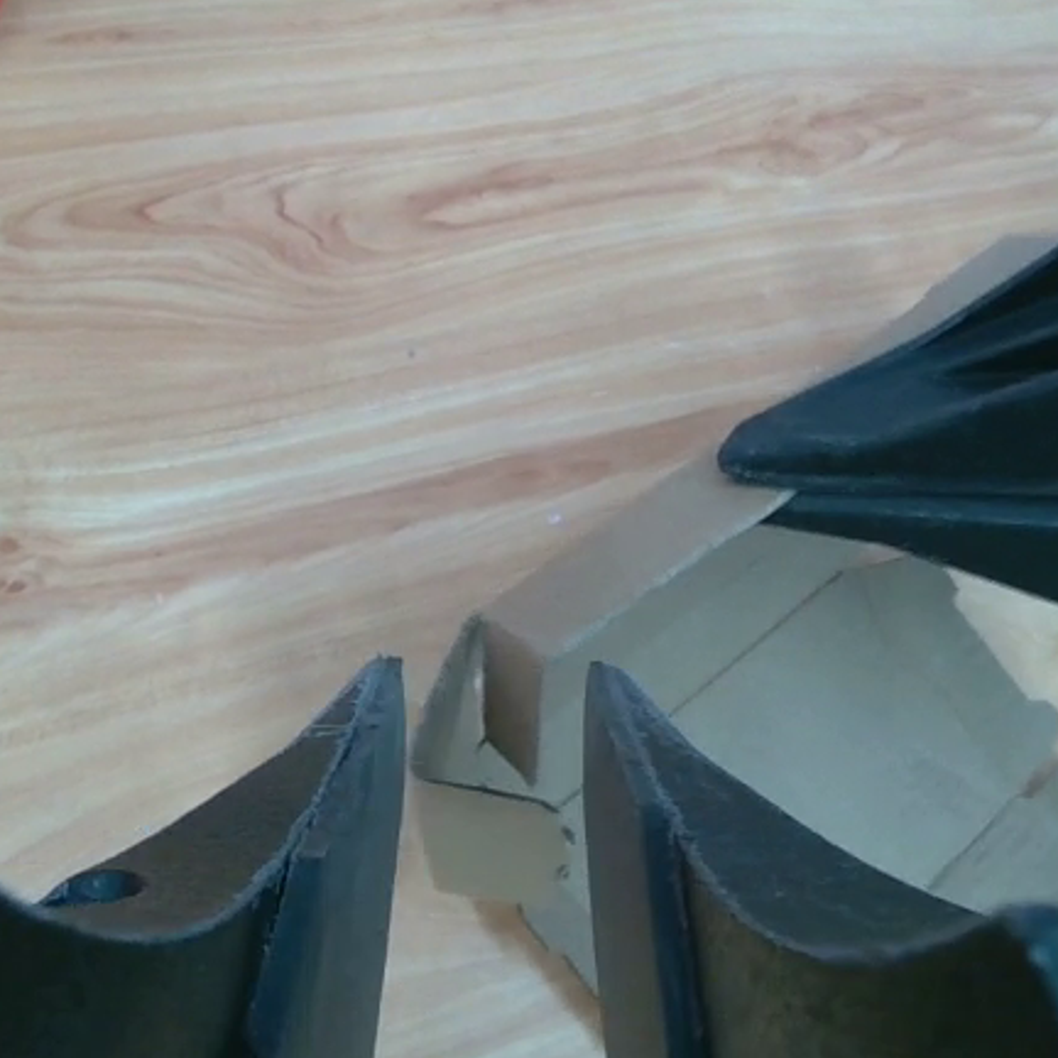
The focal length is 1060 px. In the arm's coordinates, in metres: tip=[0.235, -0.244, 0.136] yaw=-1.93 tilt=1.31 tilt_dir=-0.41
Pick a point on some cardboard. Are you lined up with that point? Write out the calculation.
Cardboard: pixel (816, 667)
Going straight down, the gripper lands at: (451, 747)
Gap right in the picture ≈ 0.116 m
Gap up in the picture ≈ 0.049 m
Picture right, in the arm's axes = (cos(yaw), sin(yaw)) = (cos(-1.93), sin(-1.93)) = (-0.352, -0.936)
Picture up, in the arm's axes = (-sin(yaw), cos(yaw)) = (0.936, -0.352)
Move = gap right × picture right + gap up × picture up = 0.116 × (-0.352, -0.936) + 0.049 × (0.936, -0.352) = (0.005, -0.126) m
Target = tip + move = (0.235, -0.244) + (0.005, -0.126) = (0.240, -0.370) m
Distance to move = √(0.005² + (-0.126)²) = 0.126 m
Lined up (within 0.02 m)? 0.126 ≥ 0.02, so no
